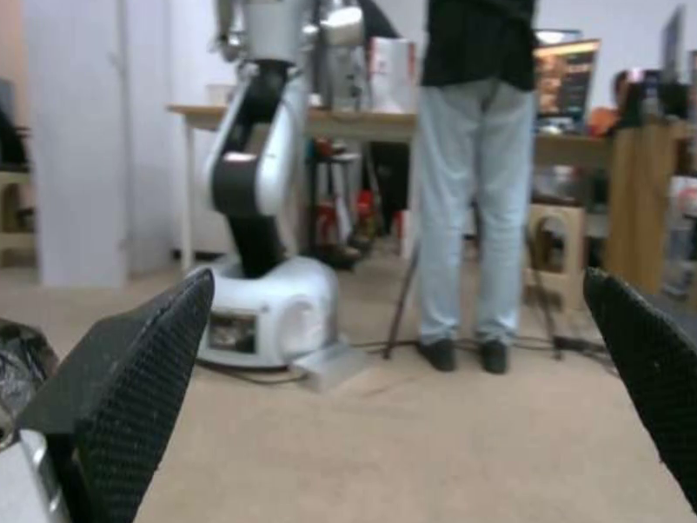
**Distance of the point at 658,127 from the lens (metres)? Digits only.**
1.62

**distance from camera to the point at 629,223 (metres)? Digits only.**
1.75

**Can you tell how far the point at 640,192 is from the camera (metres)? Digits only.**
1.70

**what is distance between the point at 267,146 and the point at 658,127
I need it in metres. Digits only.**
1.50

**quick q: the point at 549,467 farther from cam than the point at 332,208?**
No.

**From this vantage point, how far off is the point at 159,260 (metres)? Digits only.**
2.43

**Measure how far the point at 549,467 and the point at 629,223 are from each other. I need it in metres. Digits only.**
1.19

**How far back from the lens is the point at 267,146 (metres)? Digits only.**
1.30

